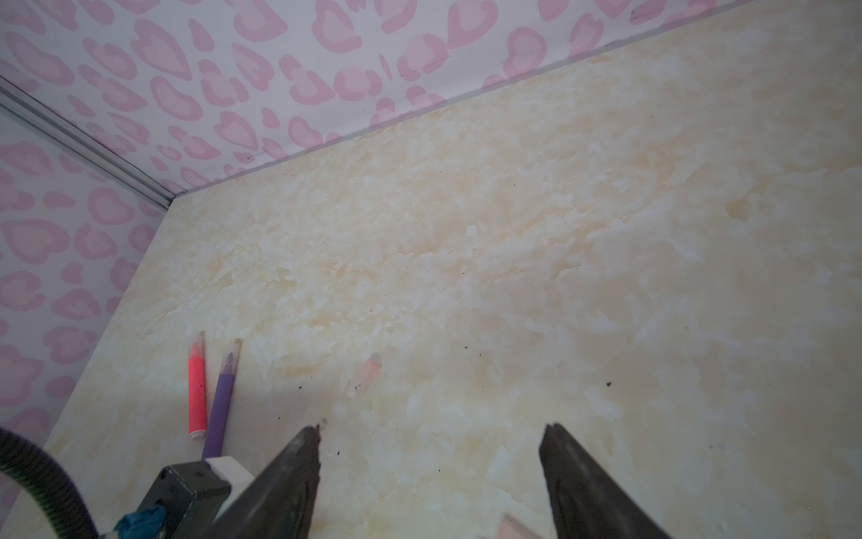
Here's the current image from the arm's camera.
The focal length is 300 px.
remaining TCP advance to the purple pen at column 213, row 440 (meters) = 0.15
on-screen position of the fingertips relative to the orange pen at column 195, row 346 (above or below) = below
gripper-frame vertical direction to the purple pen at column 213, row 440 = down
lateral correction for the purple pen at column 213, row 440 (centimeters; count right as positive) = -23
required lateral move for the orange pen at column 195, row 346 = left
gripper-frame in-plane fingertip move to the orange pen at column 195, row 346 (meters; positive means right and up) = (-0.31, -0.18)
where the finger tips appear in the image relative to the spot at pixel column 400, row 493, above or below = above
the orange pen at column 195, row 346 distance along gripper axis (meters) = 0.26
